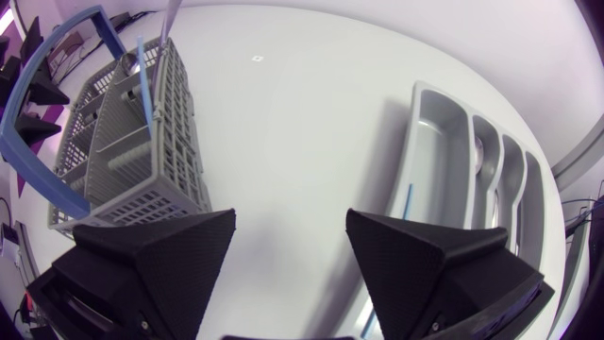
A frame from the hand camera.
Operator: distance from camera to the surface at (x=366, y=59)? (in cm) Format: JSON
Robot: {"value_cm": 34.7}
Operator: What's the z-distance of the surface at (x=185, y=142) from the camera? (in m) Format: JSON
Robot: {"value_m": 0.182}
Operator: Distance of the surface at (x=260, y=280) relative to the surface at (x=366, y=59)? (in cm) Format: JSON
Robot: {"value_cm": 38.2}
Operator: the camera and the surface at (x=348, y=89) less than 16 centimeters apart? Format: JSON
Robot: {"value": false}
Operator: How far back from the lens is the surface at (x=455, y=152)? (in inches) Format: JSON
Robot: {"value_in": 8.6}
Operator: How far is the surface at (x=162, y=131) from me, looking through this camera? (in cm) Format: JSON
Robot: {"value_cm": 13.1}
